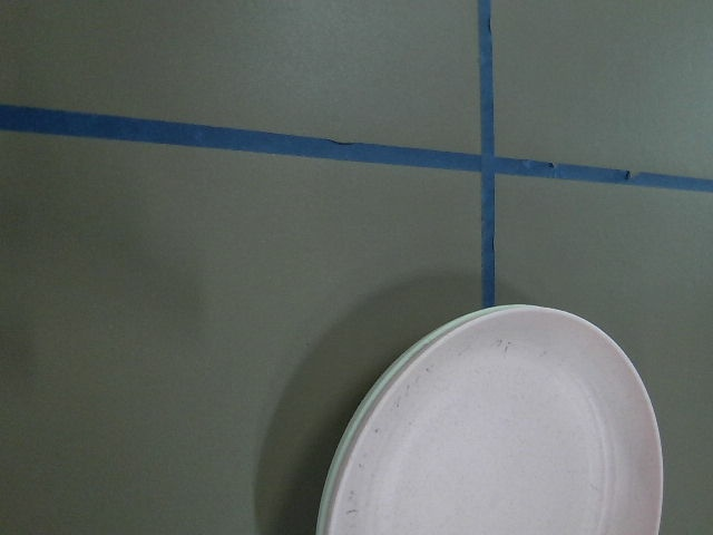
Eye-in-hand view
From where this photo was taken, how far away is pixel [17, 174]?
A) 20.4 cm
B) 9.7 cm
=> A)
Pixel [572, 171] is less than 50 cm from camera, true?
A) No
B) Yes
=> B)
How far is pixel [479, 285] from where the picture was taken?
A) 14.3 cm
B) 30.2 cm
=> B)
Now find how far pixel [109, 279] is from pixel [205, 27].
A) 39.8 cm
B) 12.0 cm
C) 17.9 cm
D) 26.7 cm
=> B)
What distance is pixel [521, 249] from the camera at?
A) 154.7 cm
B) 53.6 cm
C) 31.6 cm
D) 91.1 cm
=> C)
What's the as-the-crow-flies distance from pixel [572, 171] to pixel [479, 285]?
A) 5.1 cm
B) 10.4 cm
=> B)
